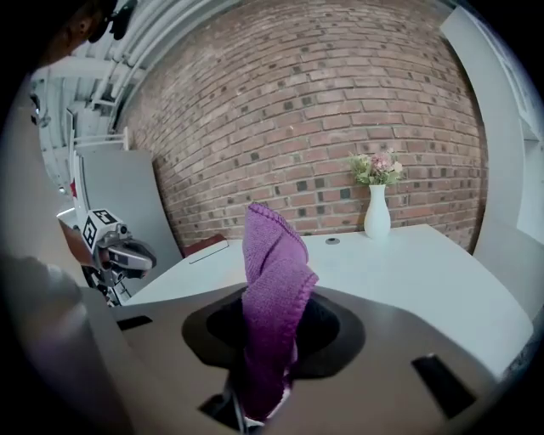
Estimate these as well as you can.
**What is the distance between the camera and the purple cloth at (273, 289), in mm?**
70

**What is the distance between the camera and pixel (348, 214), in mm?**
530

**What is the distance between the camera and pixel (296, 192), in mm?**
571

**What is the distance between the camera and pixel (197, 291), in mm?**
371

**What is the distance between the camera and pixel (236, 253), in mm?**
586

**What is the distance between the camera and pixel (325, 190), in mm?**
530

